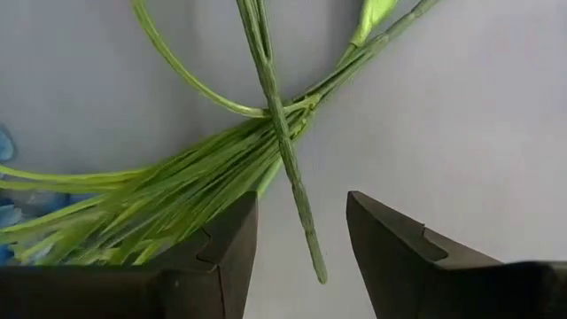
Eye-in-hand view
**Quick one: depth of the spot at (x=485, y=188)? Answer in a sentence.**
The camera sees the spot at (x=485, y=188) at a depth of 6.1 in.

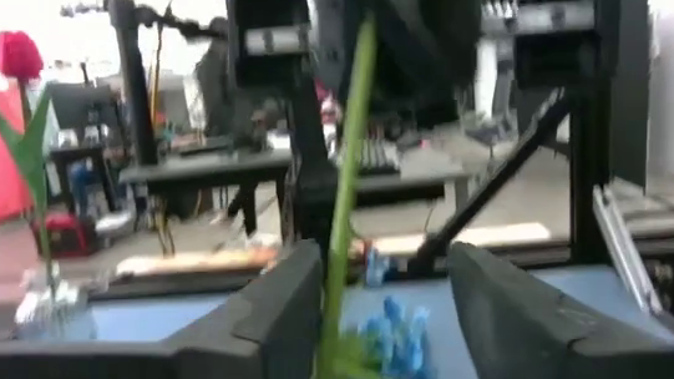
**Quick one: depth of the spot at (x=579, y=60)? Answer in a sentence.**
The camera sees the spot at (x=579, y=60) at a depth of 7.0 in.

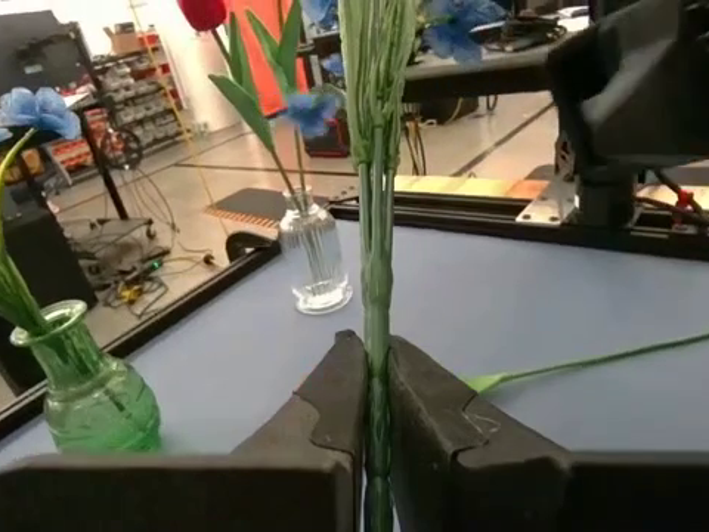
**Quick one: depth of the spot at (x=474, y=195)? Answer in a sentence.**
The camera sees the spot at (x=474, y=195) at a depth of 25.7 in.

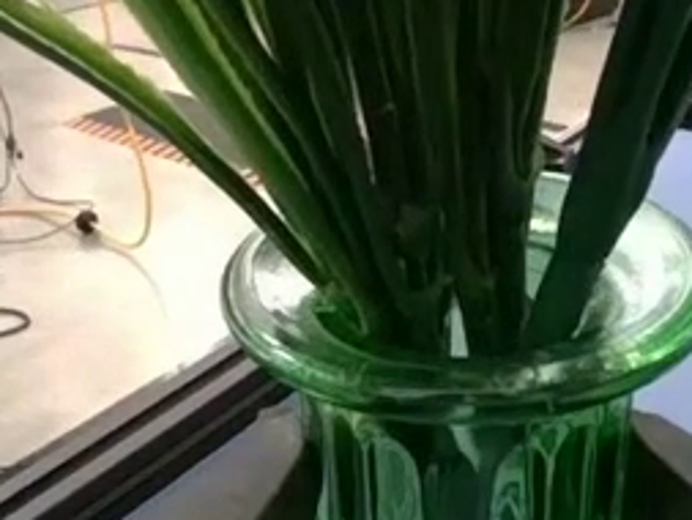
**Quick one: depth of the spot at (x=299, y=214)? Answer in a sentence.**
The camera sees the spot at (x=299, y=214) at a depth of 3.1 in.

